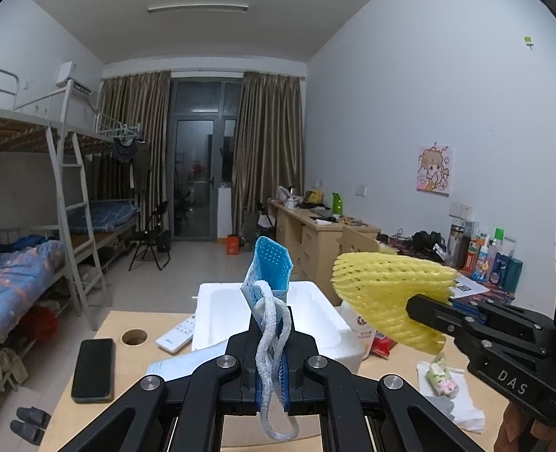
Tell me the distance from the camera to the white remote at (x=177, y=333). About 41.8cm from the camera.
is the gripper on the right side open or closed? It looks closed on a yellow item.
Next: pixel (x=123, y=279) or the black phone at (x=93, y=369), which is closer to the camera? Going with the black phone at (x=93, y=369).
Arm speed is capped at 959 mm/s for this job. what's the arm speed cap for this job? The arm speed cap is 959 mm/s.
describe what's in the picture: Black robot arms work over a wooden desk with a white box on it, in a room with bunk beds, brown curtains and a long cluttered desk along the wall.
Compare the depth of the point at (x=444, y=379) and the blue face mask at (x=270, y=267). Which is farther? That's the point at (x=444, y=379).
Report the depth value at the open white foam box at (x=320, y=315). Depth: 29.9cm.
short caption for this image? Robot arms at a dorm room desk
